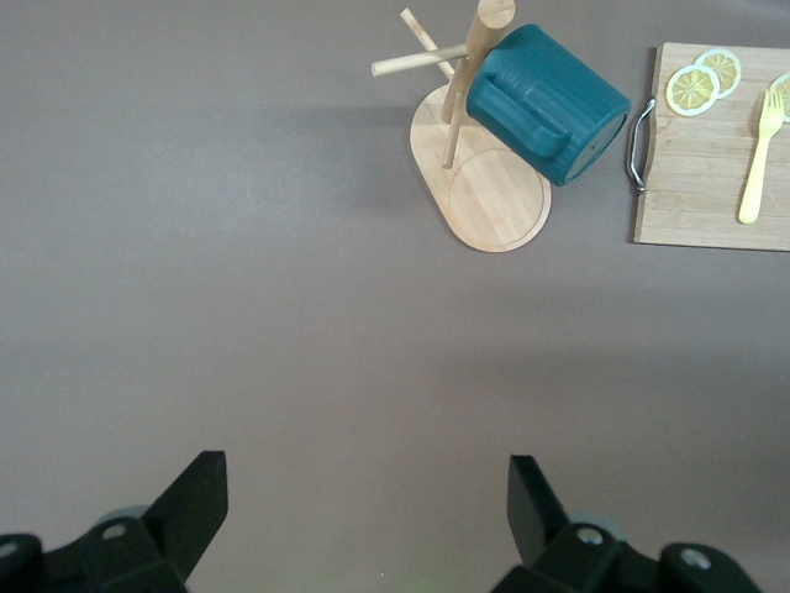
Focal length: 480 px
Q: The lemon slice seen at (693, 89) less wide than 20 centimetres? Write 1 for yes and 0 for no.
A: 1
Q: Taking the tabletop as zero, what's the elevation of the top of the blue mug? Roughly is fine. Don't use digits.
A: Twenty-nine centimetres
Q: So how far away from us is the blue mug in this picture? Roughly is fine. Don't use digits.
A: Thirty-two centimetres
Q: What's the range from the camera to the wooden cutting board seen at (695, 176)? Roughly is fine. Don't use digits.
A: Fifty-nine centimetres
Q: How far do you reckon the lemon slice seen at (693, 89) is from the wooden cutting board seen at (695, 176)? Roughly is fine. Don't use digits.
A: Ten centimetres
